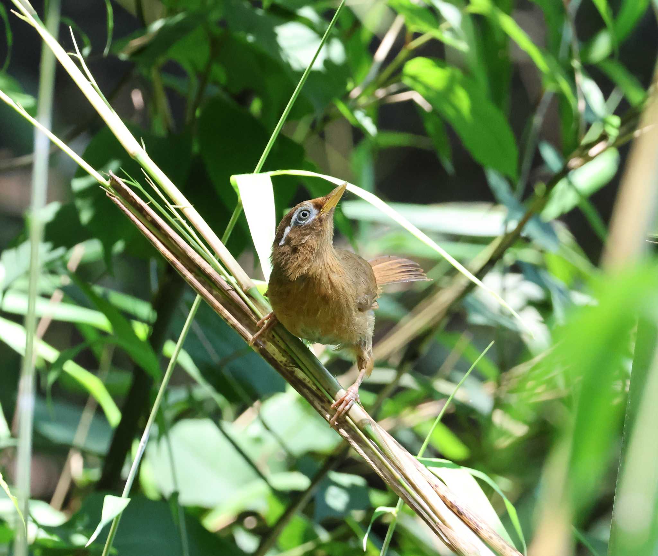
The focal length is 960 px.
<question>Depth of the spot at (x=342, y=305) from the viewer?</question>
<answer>66.3 cm.</answer>
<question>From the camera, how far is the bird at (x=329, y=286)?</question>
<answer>65.7 cm.</answer>
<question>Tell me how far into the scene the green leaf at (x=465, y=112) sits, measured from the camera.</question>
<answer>66.3 cm.</answer>
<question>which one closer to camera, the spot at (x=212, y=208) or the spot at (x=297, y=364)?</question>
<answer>The spot at (x=297, y=364).</answer>
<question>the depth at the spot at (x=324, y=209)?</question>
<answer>66.0 cm.</answer>
